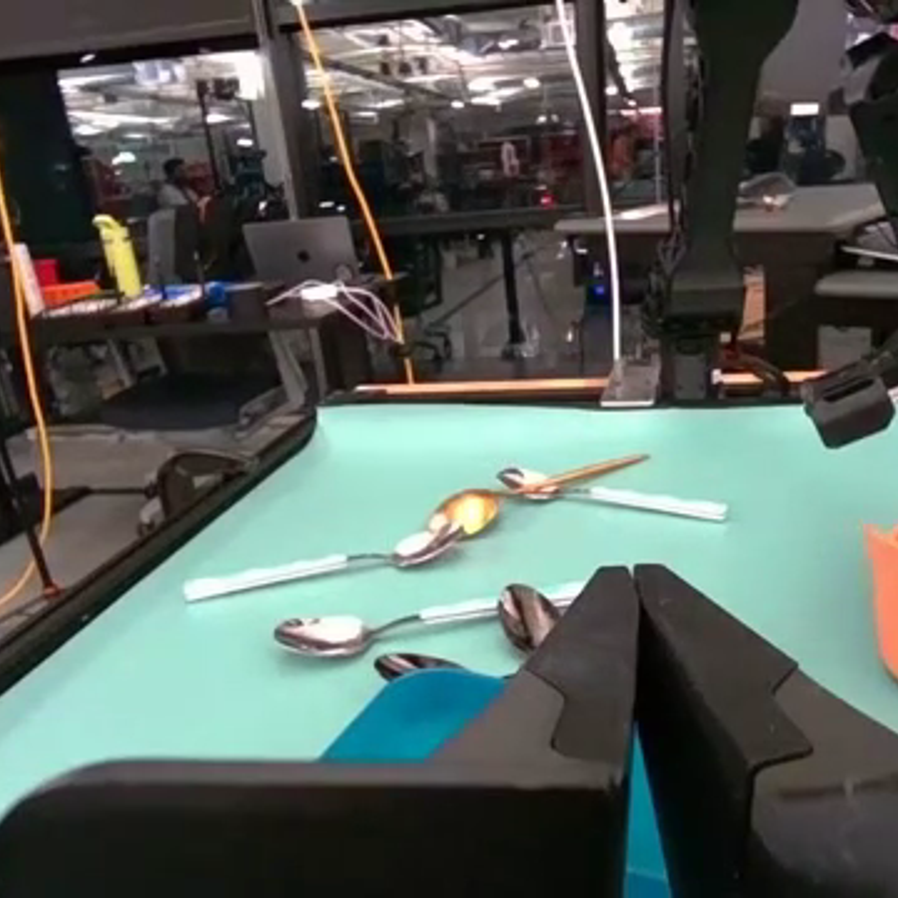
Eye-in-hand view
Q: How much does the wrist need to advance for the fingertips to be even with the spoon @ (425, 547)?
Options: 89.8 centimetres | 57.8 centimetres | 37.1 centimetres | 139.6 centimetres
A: 37.1 centimetres
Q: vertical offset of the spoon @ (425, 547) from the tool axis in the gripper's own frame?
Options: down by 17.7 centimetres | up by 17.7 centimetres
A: down by 17.7 centimetres
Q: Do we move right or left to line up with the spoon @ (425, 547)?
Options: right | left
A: left
